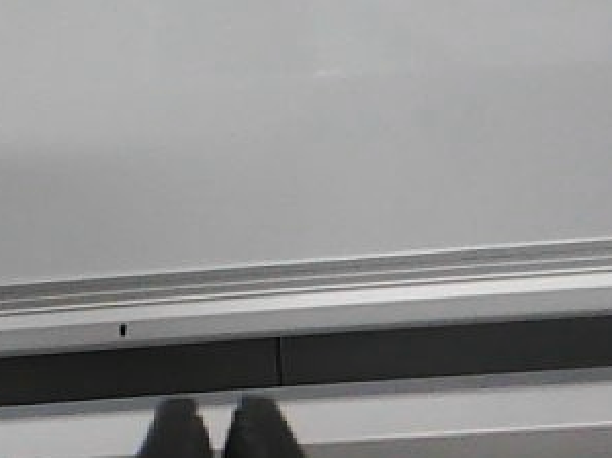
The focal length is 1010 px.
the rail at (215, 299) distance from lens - 23cm.
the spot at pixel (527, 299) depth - 23cm.
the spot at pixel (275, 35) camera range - 19cm.
